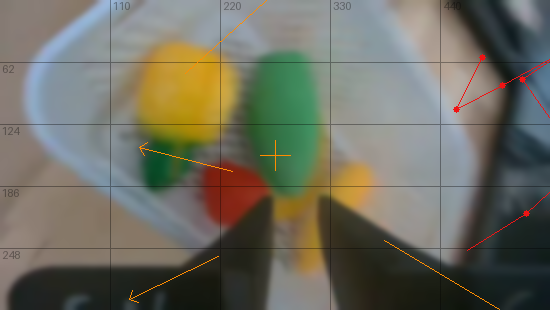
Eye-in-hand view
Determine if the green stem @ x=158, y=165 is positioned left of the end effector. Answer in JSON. {"estimate": true}
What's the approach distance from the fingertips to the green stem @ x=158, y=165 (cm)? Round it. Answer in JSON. {"estimate_cm": 4}
